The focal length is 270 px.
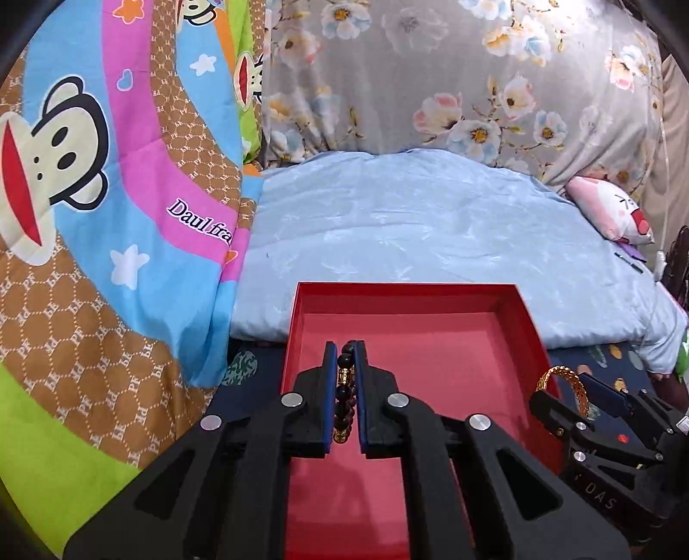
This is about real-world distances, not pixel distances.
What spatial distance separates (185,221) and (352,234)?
264mm

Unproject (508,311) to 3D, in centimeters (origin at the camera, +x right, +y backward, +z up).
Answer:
(18.7, -26.1, -3.6)

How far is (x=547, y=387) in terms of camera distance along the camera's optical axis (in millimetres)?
179

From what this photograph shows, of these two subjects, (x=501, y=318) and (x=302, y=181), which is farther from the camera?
(x=302, y=181)

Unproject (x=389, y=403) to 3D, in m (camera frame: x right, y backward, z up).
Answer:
(0.013, -0.073, -0.037)

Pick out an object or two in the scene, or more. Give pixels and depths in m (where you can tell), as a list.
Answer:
- dark bead bracelet (344, 396)
- shallow red tray (511, 330): 0.251 m
- cartoon monkey blanket (107, 194)
- floral curtain (430, 73): 0.652 m
- bangle (560, 372)

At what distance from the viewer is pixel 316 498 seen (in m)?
0.156

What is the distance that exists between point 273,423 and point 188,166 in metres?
0.455

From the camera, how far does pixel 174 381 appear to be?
0.660ft

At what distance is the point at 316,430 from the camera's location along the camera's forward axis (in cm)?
6.5

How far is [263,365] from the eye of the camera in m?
0.272

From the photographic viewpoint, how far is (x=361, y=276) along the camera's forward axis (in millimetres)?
349

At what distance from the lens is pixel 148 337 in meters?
0.224

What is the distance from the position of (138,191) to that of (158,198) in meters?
0.036

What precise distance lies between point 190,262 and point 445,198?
1.957ft

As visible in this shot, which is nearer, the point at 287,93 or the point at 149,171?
the point at 149,171

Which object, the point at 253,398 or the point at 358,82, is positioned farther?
the point at 358,82

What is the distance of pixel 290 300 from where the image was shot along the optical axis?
30.3 centimetres
